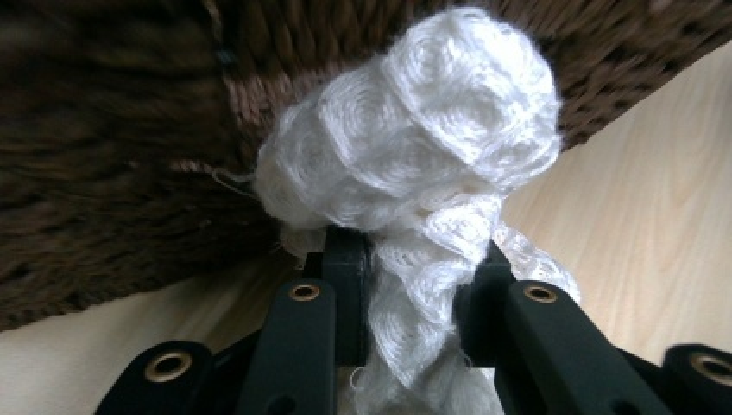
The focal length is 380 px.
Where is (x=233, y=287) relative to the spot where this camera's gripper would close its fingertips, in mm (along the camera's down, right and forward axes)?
(21, -57, 20)

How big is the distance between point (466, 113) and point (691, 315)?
0.596ft

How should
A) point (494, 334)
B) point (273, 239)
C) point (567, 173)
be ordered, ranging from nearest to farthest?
point (494, 334) < point (273, 239) < point (567, 173)

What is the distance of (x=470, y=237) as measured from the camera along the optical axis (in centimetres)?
7.3

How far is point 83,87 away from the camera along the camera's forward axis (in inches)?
2.07

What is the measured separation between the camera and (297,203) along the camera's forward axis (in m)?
0.075

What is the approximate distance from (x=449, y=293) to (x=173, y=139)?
60 millimetres

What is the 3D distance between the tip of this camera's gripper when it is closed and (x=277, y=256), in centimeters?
4.9

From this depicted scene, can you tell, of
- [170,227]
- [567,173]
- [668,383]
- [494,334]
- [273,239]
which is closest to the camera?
[668,383]

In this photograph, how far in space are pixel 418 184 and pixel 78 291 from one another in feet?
0.349

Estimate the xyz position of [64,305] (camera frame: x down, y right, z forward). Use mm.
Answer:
(30, -92, 113)

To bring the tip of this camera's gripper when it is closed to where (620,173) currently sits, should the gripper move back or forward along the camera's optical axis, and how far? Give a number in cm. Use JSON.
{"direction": "forward", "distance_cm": 7.8}

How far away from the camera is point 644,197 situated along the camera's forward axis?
18.9 cm

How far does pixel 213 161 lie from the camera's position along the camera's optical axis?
8.0 centimetres

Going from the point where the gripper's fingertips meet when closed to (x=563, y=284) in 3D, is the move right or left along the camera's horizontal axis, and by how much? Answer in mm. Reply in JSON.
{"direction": "right", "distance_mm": 43}

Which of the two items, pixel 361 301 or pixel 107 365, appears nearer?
pixel 361 301

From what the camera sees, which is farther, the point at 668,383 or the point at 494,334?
the point at 494,334

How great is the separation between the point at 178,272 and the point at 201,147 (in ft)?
0.219

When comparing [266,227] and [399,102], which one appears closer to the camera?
[399,102]

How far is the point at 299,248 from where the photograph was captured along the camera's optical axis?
3.69 inches

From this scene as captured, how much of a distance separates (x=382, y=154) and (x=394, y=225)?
0.016 m

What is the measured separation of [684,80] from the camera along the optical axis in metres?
0.232

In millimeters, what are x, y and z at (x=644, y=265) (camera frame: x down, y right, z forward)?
(27, 130, 174)

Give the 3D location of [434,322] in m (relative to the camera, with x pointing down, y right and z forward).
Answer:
(0.022, 0.013, 0.072)

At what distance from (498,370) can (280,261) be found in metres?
0.085

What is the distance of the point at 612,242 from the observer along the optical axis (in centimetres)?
17.5

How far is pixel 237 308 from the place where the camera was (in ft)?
0.431
